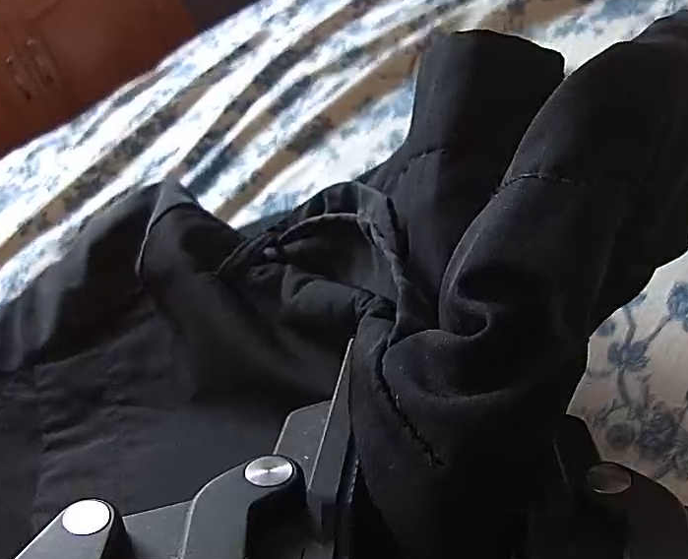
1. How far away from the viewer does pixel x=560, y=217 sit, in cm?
about 8.3 centimeters
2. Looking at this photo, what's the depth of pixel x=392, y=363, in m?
about 0.089 meters
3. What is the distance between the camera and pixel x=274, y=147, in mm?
about 454 millimeters
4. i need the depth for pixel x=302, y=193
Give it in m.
about 0.402 meters
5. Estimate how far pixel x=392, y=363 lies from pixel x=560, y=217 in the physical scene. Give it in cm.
about 3.3 centimeters
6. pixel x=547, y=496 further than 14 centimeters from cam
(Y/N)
N
